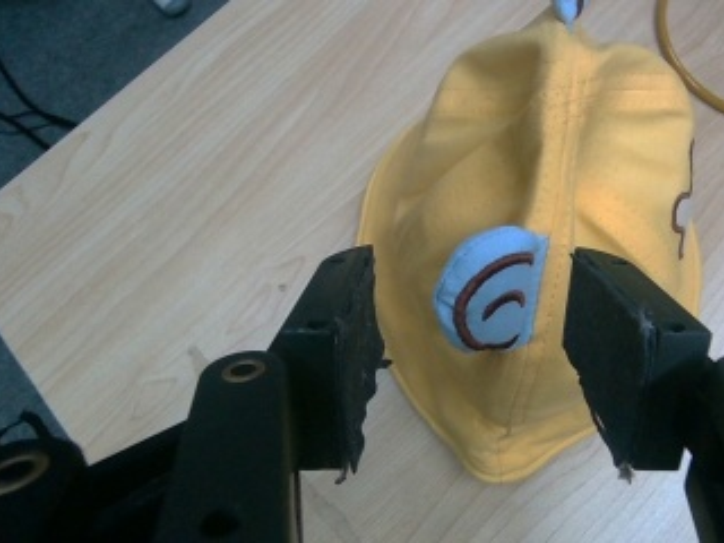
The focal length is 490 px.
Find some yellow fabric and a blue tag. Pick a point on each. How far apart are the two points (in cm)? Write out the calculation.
Yellow fabric: at (546, 150), depth ≈ 15.7 cm
Blue tag: at (489, 286), depth ≈ 14.5 cm
Gap in the image plane ≈ 4.7 cm
Depth gap = 15.7 − 14.5 = 1.2 cm
Total distance = √(gap in the image plane² + depth gap²) = √(4.7² + 1.2²) = 4.9 cm
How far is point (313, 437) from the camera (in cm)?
8.0
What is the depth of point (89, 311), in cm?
30.0
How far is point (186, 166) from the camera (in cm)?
32.4
